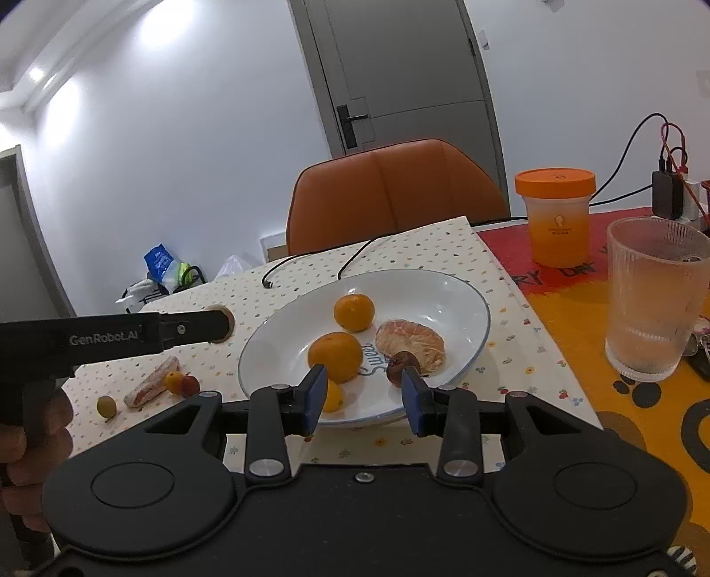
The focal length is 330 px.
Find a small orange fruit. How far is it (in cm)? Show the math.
Pixel: (353, 311)
Endpoints: (333, 312), (374, 312)
Apparent span = 374 - 333 = 41 px
Real span ~ 3.8 cm
Distance = focal length * real span / apparent span = 330 * 3.8 / 41 = 30.6 cm
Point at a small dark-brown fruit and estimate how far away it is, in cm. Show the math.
Pixel: (408, 357)
Endpoints: (387, 378), (416, 357)
Apparent span = sqrt((416 - 387)**2 + (378 - 357)**2) = 36 px
Real span ~ 2.5 cm
Distance = focal length * real span / apparent span = 330 * 2.5 / 36 = 22.9 cm
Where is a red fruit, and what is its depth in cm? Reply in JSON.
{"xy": [191, 379], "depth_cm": 28.9}
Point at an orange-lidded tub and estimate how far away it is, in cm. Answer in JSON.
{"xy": [555, 195], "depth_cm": 30.3}
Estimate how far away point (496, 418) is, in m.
0.085
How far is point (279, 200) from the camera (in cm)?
174.4
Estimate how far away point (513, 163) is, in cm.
144.5
